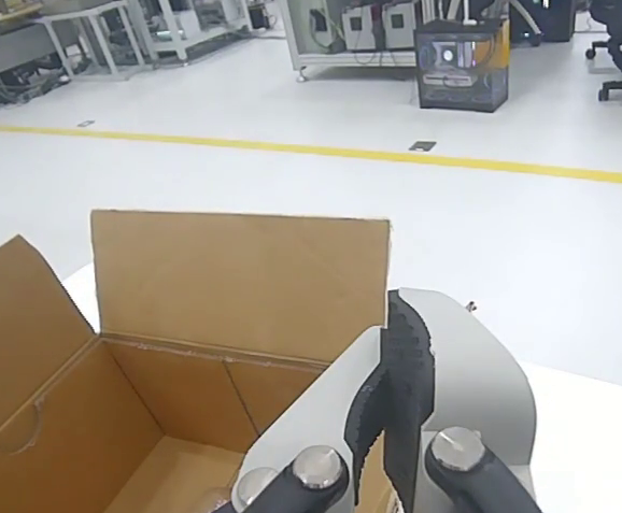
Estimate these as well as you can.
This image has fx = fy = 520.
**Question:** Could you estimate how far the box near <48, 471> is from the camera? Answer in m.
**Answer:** 0.49 meters.

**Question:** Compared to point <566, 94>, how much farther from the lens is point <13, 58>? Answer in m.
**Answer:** by 2.19 meters

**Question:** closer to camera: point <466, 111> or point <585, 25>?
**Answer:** It's point <466, 111>.

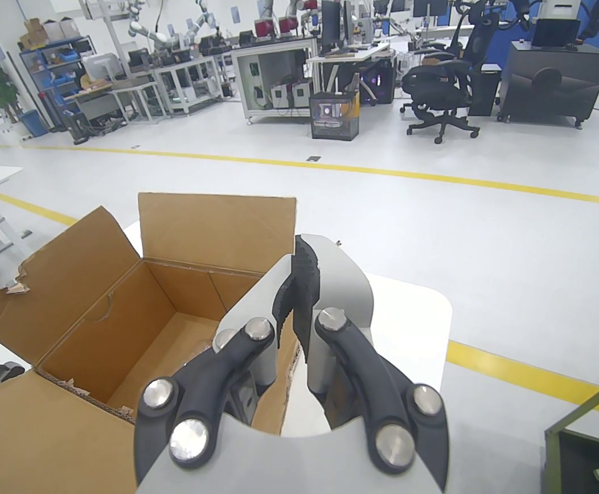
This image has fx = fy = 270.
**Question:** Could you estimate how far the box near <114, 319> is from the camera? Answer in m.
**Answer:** 0.46 meters.

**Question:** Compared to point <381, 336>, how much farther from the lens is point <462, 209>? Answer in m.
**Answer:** by 1.26 meters

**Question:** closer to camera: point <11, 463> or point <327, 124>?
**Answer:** It's point <11, 463>.

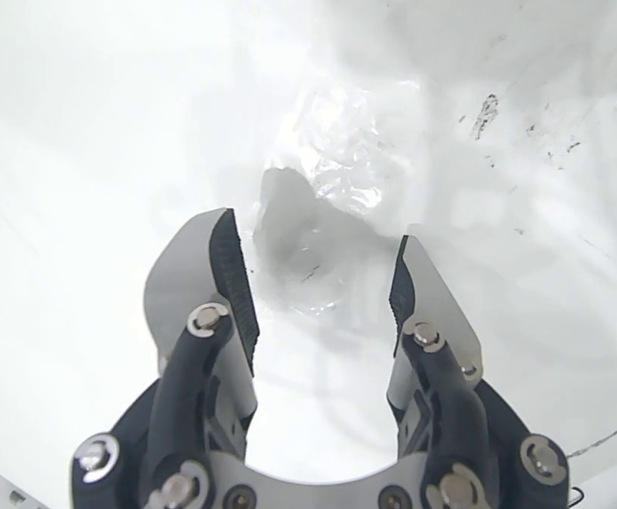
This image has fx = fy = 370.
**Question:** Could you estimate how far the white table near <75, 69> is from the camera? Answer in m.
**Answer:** 0.13 meters.

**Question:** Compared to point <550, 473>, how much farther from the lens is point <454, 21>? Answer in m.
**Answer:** by 0.03 meters

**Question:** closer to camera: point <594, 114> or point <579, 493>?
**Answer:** It's point <594, 114>.

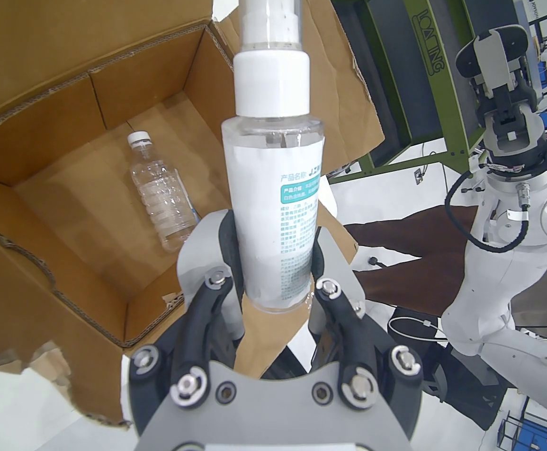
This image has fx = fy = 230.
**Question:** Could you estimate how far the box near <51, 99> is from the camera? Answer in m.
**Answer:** 0.20 meters.

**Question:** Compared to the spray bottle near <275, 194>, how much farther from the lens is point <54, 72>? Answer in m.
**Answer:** by 0.10 meters

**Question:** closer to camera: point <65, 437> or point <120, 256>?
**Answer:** It's point <120, 256>.

